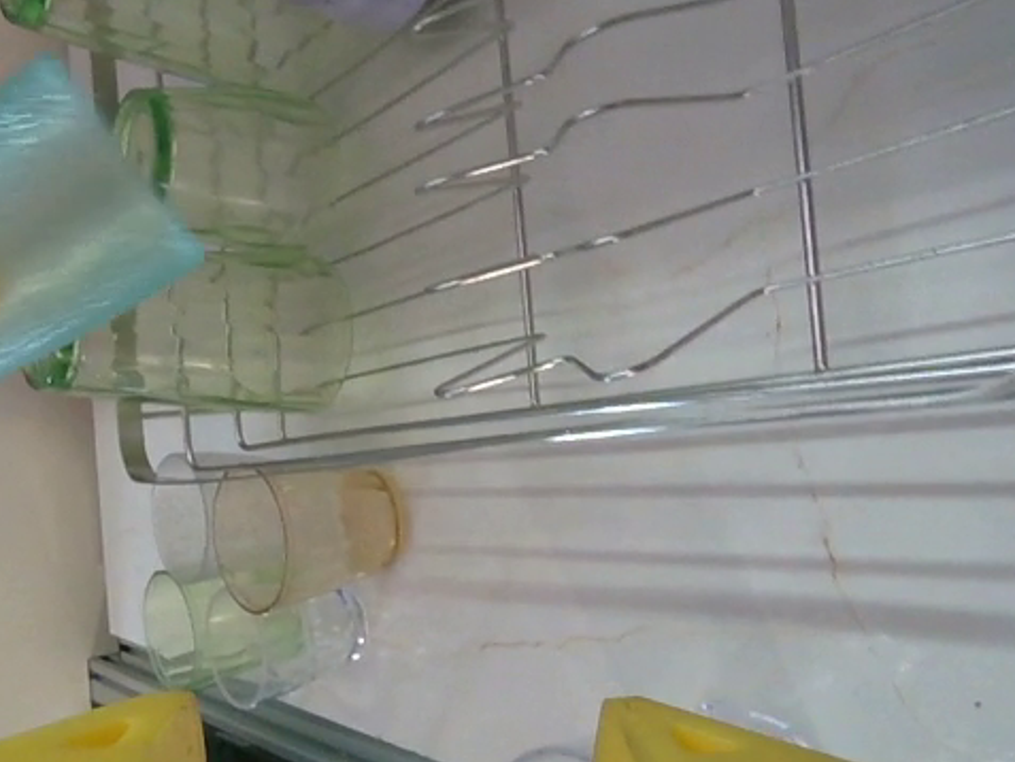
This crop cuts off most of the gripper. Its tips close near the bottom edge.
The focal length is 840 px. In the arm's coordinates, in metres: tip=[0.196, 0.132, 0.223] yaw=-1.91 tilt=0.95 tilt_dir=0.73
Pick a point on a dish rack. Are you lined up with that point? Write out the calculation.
Dish rack: pixel (696, 177)
Spot straight below the gripper: (1006, 527)
Error right in the image ≈ -0.095 m
Error up in the image ≈ 0.111 m
Image right, in the arm's axes = (cos(yaw), sin(yaw)) = (cos(-1.91), sin(-1.91)) = (-0.333, -0.943)
Image up, in the arm's axes = (-sin(yaw), cos(yaw)) = (0.943, -0.333)
Move = error right * image right + error up * image up = -0.095 * (-0.333, -0.943) + 0.111 * (0.943, -0.333) = (0.136, 0.053) m
Goal = tip + move = (0.196, 0.132) + (0.136, 0.053) = (0.332, 0.185) m
Length of the move = sqrt(0.136^2 + 0.053^2) = 0.146 m
Lined up (within 0.02 m)? 0.146 >= 0.02, so no
